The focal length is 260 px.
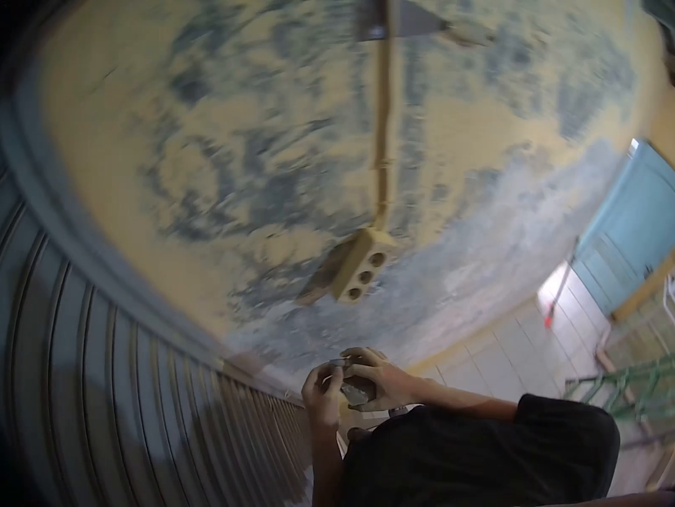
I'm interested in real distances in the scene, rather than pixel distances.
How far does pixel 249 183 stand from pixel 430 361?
6.273 ft

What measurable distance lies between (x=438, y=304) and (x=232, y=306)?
76.4 centimetres

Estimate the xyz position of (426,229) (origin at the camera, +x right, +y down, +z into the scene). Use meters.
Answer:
(0.193, -0.052, 0.542)

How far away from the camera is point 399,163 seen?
0.374 meters

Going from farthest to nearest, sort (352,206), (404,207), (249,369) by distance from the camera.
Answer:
(249,369) → (404,207) → (352,206)

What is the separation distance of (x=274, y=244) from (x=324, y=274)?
0.447 ft

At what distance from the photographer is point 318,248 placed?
461 mm

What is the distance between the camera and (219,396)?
0.545 metres

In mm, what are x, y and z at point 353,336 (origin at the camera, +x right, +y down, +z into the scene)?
(51, 283, 861)

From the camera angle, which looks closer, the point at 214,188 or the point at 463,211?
the point at 214,188

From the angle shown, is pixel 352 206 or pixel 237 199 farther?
pixel 352 206

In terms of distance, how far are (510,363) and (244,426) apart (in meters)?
2.056

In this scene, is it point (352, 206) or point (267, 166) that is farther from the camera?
point (352, 206)

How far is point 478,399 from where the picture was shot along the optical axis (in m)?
0.357

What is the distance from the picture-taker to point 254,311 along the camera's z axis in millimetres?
540

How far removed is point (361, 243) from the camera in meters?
0.448

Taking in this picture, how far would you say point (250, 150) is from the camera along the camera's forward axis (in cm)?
28.5

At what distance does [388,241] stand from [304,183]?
0.177 m

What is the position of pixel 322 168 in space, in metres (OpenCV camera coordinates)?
(-0.021, -0.115, 0.341)

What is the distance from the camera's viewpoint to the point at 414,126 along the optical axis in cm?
33.0

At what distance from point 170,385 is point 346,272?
1.401 ft

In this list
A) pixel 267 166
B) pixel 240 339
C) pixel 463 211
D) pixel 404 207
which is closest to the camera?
pixel 267 166

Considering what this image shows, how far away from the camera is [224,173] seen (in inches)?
11.55
